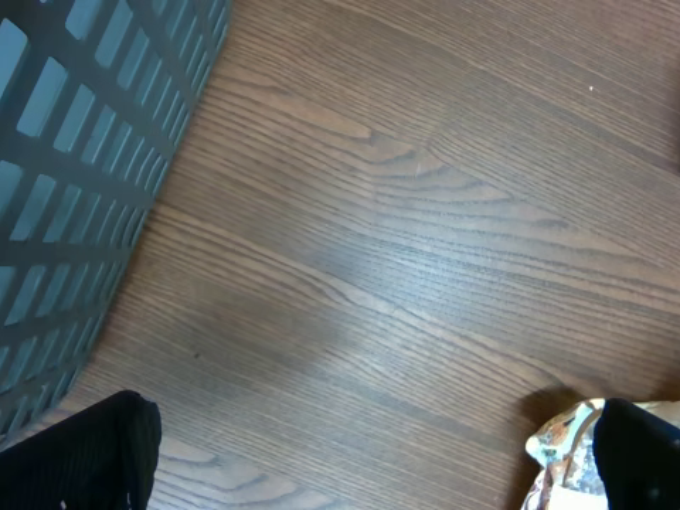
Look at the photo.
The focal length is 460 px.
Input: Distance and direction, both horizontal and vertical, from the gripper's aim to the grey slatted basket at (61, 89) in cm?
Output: left: 11.0 / up: 5.4
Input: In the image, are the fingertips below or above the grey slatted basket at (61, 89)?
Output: below
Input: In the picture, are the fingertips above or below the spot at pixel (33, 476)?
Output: above
